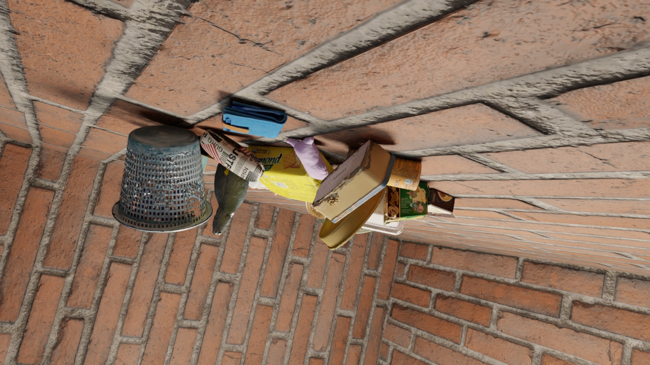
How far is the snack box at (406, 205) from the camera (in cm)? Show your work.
Opposite edges: (384, 202), (427, 202)
Physical size ≈ 10.7 cm
Size in pixels = 427 - 384 = 43 px
Focal length ≈ 470 px
Depth = focal length × physical size / size in pixels = 470 × 10.7 / 43 = 117.0 cm
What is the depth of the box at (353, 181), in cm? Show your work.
Opposite edges: (315, 213), (387, 151)
Physical size ≈ 17.4 cm
Size in pixels = √((387 - 315)² + (213 - 151)²) = 95 px
Depth = focal length × physical size / size in pixels = 470 × 17.4 / 95 = 86.1 cm
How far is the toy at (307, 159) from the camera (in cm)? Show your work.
Opposite edges: (292, 138), (321, 181)
Physical size ≈ 10.6 cm
Size in pixels = √((321 - 292)² + (181 - 138)²) = 52 px
Depth = focal length × physical size / size in pixels = 470 × 10.6 / 52 = 95.8 cm
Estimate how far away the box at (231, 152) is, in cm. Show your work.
Opposite edges: (201, 135), (261, 176)
Physical size ≈ 16.4 cm
Size in pixels = √((261 - 201)² + (176 - 135)²) = 73 px
Depth = focal length × physical size / size in pixels = 470 × 16.4 / 73 = 105.6 cm
